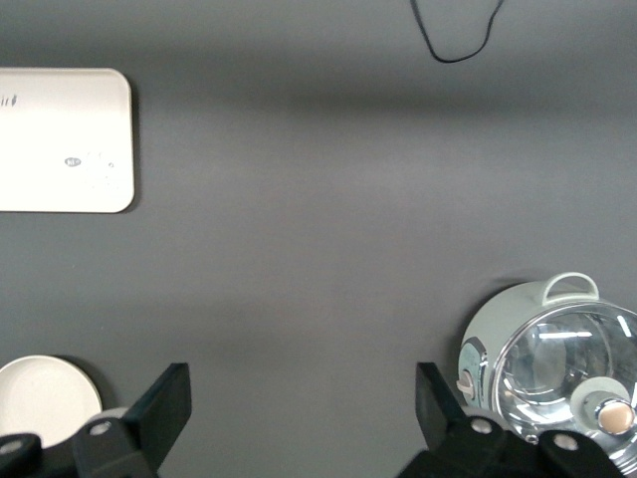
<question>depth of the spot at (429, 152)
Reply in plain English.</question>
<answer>The spot at (429, 152) is at a depth of 0.597 metres.</answer>
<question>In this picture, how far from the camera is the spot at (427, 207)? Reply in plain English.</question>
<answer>From where the picture was taken, the spot at (427, 207) is about 0.606 metres away.</answer>
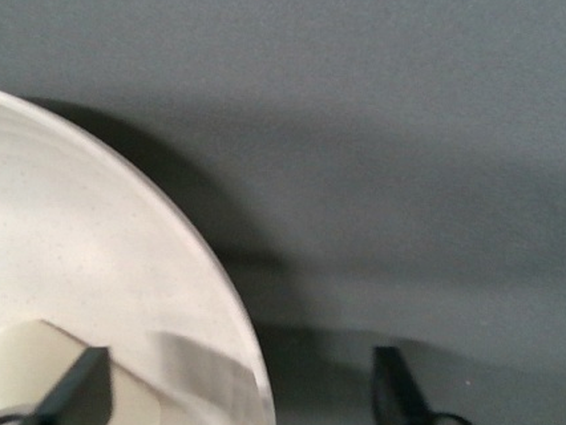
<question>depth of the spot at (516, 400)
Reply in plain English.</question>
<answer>The spot at (516, 400) is at a depth of 0.163 metres.</answer>
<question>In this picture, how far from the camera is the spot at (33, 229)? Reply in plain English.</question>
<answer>From where the picture was taken, the spot at (33, 229) is about 0.163 metres away.</answer>
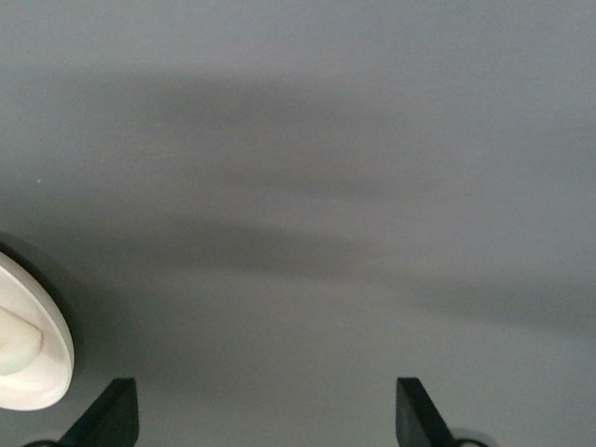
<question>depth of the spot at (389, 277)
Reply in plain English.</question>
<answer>The spot at (389, 277) is at a depth of 0.293 metres.</answer>
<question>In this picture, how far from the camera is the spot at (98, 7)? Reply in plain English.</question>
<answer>From where the picture was taken, the spot at (98, 7) is about 0.249 metres away.</answer>
